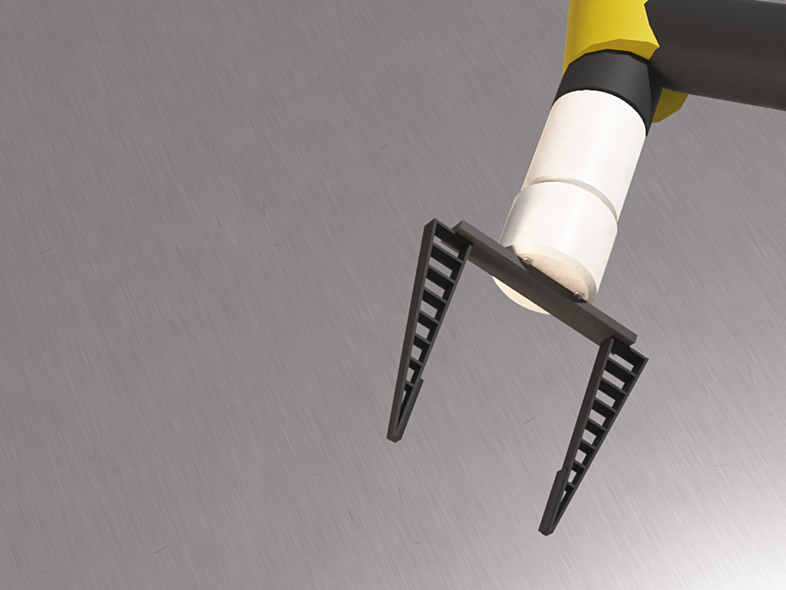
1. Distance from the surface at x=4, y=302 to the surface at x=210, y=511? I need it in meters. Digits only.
0.33
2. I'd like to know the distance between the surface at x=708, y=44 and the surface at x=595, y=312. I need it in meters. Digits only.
0.16
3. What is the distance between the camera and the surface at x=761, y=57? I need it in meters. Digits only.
0.98
